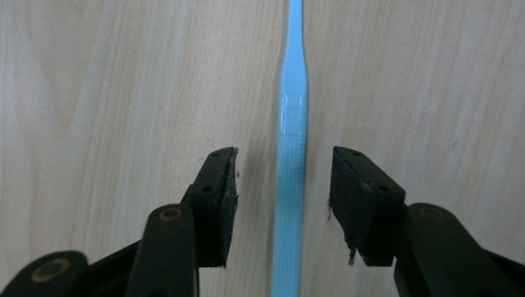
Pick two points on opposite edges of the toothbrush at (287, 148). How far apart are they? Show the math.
Actual size ≈ 1.3 cm
Edge pixels: (277, 148), (305, 149)
Apparent size = √((305 − 277)² + (149 − 148)²) = 28 px
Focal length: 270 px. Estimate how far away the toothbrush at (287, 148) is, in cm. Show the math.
Distance from the camera = focal length × actual size ÷ apparent size = 270 × 1.3 ÷ 28 = 12.5 cm
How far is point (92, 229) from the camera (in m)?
0.135
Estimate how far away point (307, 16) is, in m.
0.121
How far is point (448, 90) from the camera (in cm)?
12.0
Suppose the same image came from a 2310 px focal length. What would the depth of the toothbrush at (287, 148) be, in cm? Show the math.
Distance from the camera = focal length × actual size ÷ apparent size = 2310 × 1.3 ÷ 28 = 107.2 cm
